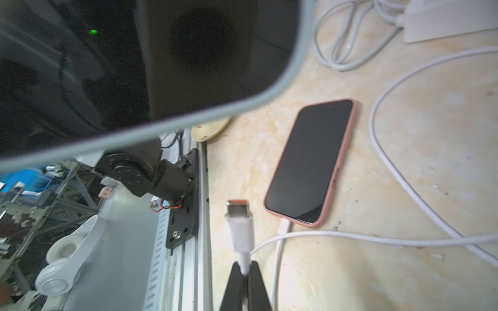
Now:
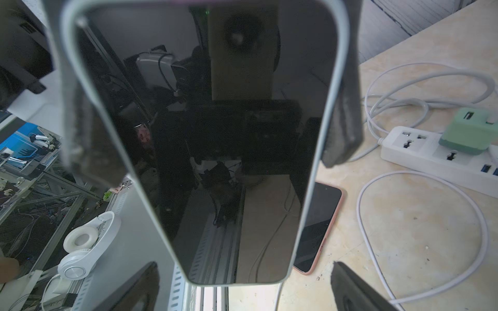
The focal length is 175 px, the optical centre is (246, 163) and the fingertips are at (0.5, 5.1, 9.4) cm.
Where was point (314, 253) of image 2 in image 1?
[324, 193]
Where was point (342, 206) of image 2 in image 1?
[357, 121]
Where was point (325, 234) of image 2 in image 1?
[336, 163]
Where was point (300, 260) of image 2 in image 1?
[305, 210]
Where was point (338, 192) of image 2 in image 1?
[349, 106]
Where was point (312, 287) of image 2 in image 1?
[328, 243]
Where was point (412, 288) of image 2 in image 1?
out of view
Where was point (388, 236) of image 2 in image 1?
[445, 135]
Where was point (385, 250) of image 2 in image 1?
[444, 156]
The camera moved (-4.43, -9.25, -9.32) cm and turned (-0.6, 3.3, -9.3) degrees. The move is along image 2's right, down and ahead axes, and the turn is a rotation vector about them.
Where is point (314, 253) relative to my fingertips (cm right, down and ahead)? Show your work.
In image 1: (324, 193)
Lens distortion: small, but non-square pixels can throw off triangulation
Depth by eye ~ 26.9 cm
Right of the camera ~ 10.5 cm
Down from the camera ~ 12.8 cm
Offset = (right, down, depth) - fingertips = (10.5, 12.8, 26.9) - (0.5, 5.1, 9.4) = (10.0, 7.7, 17.5) cm
Between the fingers? no
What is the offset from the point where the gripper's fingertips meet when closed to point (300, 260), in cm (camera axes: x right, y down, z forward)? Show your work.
In image 1: (305, 210)
Lens distortion: small, but non-square pixels can throw off triangulation
Depth by eye ~ 27.3 cm
Right of the camera ~ 8.5 cm
Down from the camera ~ 14.1 cm
Offset = (right, down, depth) - fingertips = (8.5, 14.1, 27.3) - (0.5, 5.1, 9.4) = (8.0, 9.0, 17.9) cm
Between the fingers? no
